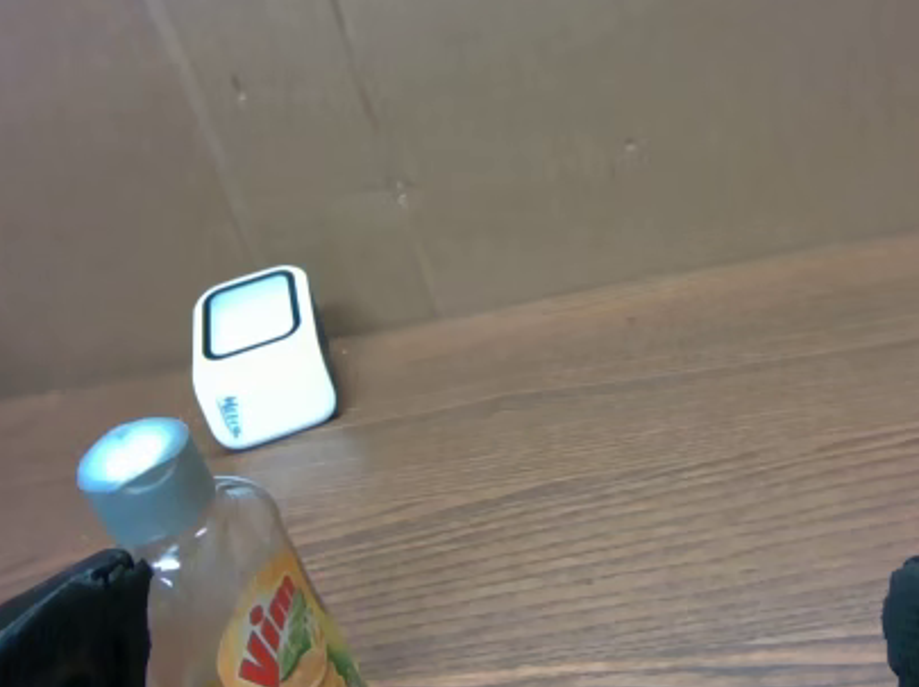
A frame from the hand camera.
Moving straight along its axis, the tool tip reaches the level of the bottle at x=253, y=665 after 0.085 meters.
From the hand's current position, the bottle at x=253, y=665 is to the left.
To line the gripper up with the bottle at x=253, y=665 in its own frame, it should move 0.086 meters to the left and 0.115 meters down.
